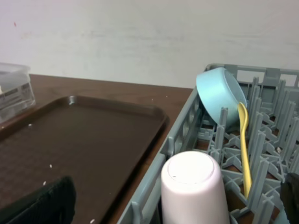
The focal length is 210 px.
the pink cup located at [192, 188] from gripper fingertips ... 88 millimeters
